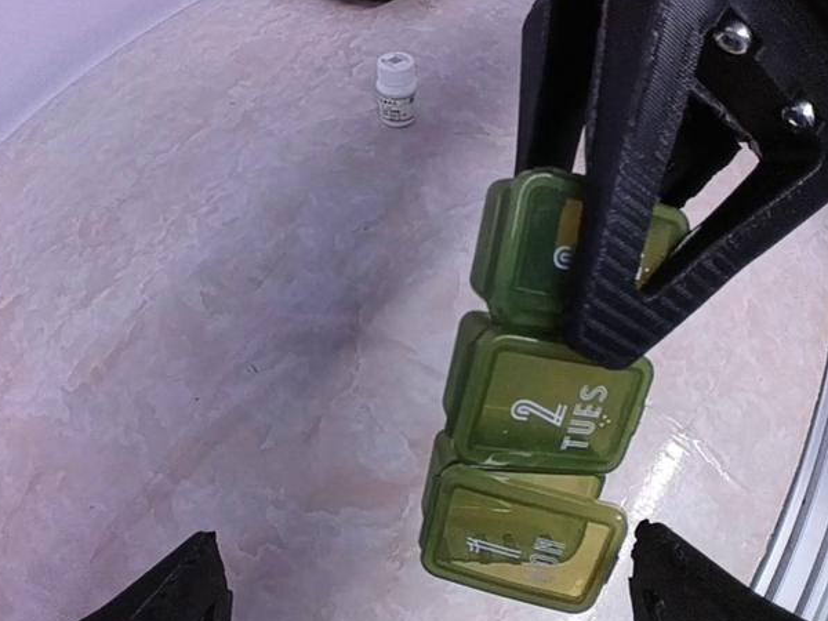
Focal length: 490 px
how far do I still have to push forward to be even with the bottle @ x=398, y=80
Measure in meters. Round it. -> about 0.28 meters
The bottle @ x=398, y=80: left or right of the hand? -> left
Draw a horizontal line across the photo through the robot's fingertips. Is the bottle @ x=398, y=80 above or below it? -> above
